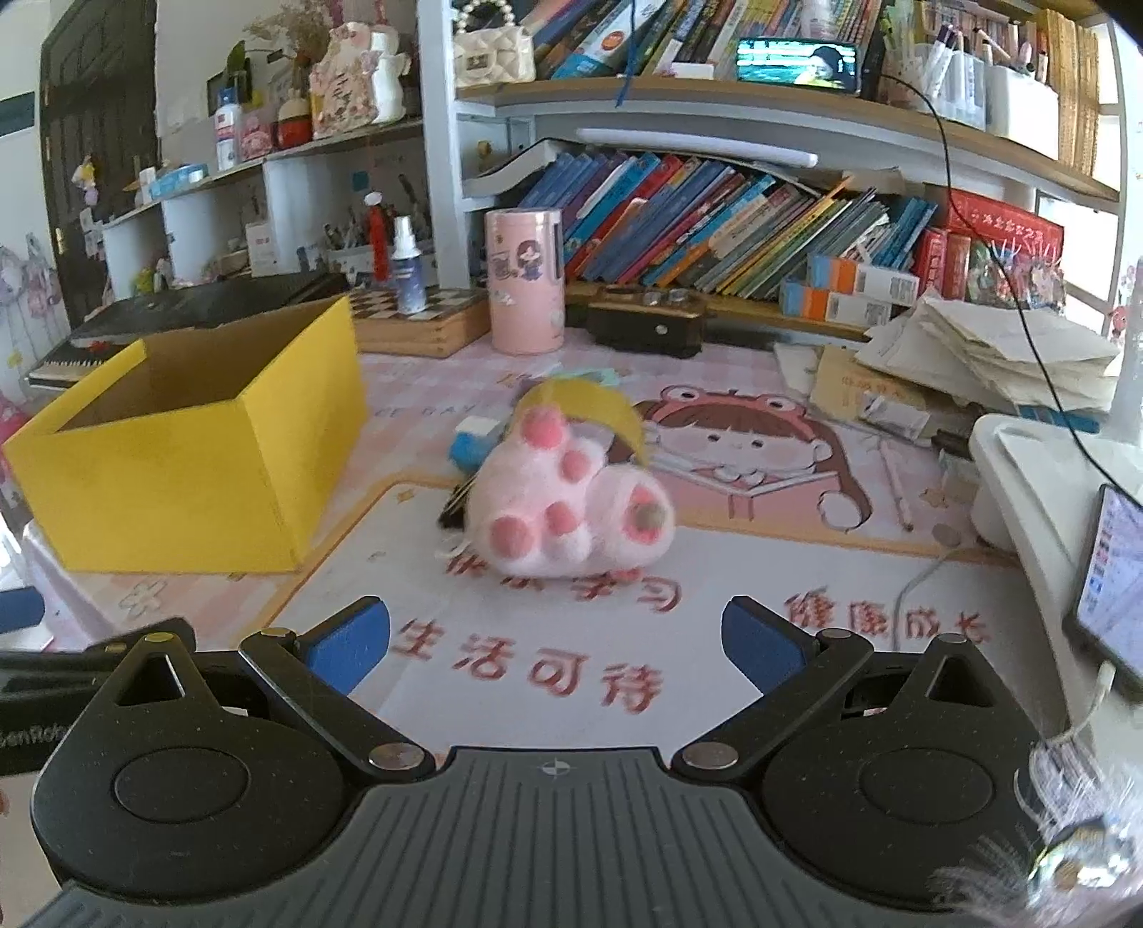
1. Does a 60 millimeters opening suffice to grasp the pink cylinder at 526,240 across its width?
no
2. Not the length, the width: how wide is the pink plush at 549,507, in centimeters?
9.7 centimeters
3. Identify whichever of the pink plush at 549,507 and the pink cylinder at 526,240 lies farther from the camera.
the pink cylinder
